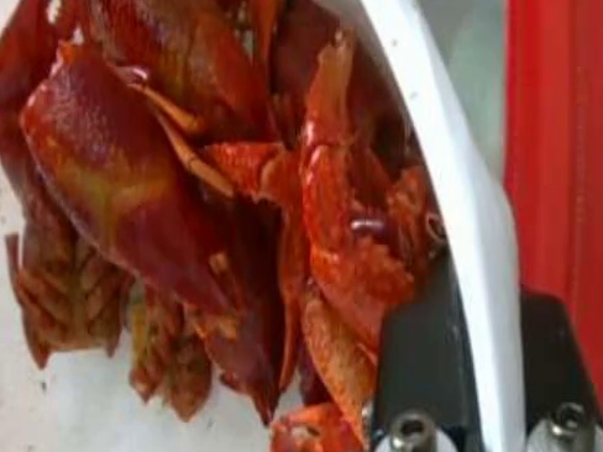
depth of the spot at column 140, row 180 (centimeters):
15.8
far object the spot at column 19, row 424 vs the spot at column 525, row 108:
spot at column 19, row 424
the spot at column 37, row 279 depth from viewpoint (centimeters):
19.9
camera depth of the spot at column 136, row 185 (centimeters):
15.8
